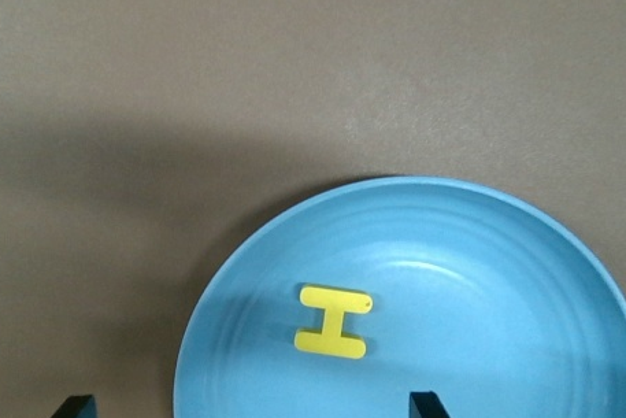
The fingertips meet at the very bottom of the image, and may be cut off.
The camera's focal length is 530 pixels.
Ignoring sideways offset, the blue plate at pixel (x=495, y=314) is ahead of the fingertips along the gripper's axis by 69 mm.
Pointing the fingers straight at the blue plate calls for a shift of 102 mm to the right and 4 mm up.
